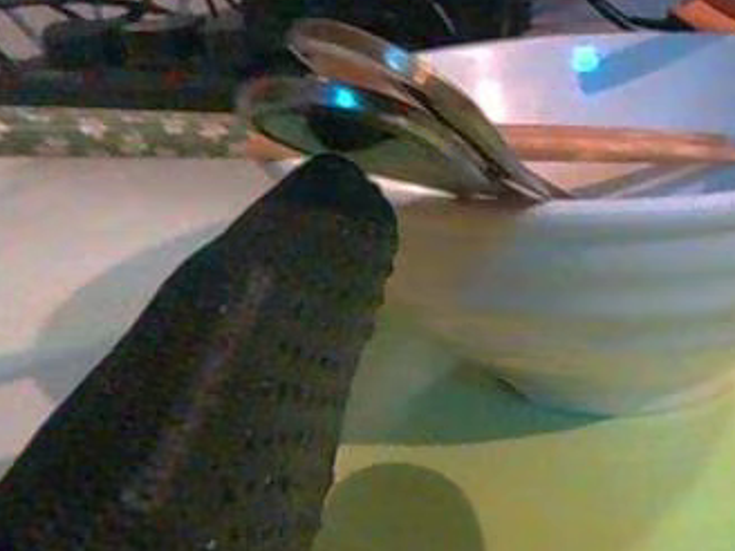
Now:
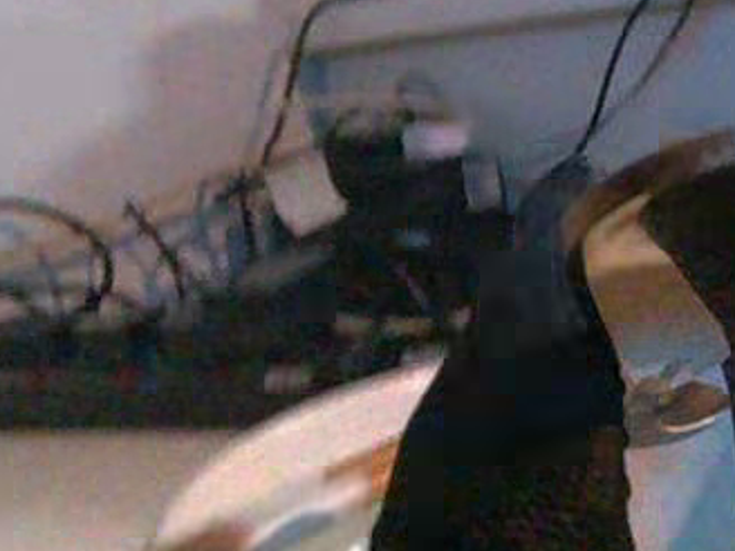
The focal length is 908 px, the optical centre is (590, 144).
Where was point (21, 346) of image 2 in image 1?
[73, 49]
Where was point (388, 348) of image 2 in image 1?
hidden
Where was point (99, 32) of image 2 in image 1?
out of view
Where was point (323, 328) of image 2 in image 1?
hidden
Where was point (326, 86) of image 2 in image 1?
out of view
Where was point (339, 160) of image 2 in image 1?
out of view
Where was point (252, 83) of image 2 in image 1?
out of view
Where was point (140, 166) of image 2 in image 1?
out of view
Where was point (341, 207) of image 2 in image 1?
out of view
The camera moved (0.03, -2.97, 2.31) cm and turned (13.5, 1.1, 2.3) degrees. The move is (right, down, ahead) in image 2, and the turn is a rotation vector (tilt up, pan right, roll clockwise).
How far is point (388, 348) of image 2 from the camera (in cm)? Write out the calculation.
Same point in image 1: hidden, so can't triangulate
Depth ~ 47.0 cm
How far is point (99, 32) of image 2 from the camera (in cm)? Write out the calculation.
Same point in image 1: out of view, so can't triangulate
Depth ~ 63.5 cm
